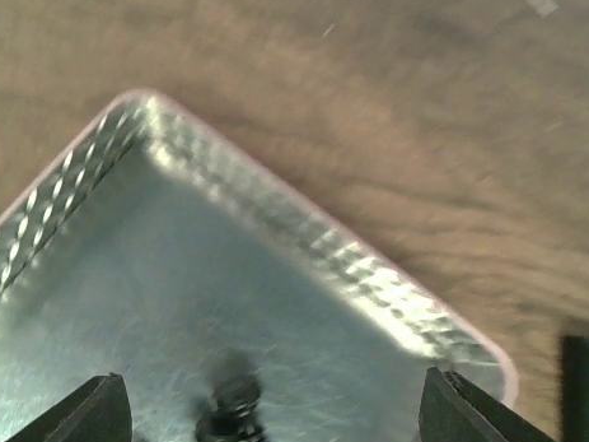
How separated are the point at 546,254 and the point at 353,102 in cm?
11.8

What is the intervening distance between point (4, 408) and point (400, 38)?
0.241 meters

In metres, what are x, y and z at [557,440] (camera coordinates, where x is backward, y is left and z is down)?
(-0.223, -0.116, 0.097)

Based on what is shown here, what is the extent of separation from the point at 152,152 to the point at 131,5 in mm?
75

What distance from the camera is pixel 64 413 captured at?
0.072 metres

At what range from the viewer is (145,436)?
0.190 m

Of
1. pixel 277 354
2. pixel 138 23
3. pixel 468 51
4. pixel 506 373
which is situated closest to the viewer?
pixel 506 373

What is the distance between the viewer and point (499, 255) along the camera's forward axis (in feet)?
0.781

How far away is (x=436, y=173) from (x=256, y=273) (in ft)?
0.328

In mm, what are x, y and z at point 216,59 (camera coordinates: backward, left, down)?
(-232, 37, -76)

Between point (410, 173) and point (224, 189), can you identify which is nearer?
point (224, 189)

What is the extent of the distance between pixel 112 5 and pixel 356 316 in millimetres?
181

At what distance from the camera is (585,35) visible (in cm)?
27.7

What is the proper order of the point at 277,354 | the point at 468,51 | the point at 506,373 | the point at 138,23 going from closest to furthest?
1. the point at 506,373
2. the point at 277,354
3. the point at 138,23
4. the point at 468,51

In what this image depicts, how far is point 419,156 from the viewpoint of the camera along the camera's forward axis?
0.241m

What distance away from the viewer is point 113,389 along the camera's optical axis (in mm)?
85

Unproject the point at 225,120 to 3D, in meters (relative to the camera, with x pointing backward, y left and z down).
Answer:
(-0.227, 0.031, -0.046)

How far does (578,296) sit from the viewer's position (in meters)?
0.241

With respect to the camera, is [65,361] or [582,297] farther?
[582,297]

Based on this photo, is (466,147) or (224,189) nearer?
(224,189)

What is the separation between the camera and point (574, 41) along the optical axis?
274mm

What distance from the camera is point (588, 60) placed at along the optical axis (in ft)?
0.896

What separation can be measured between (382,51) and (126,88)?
0.411 ft
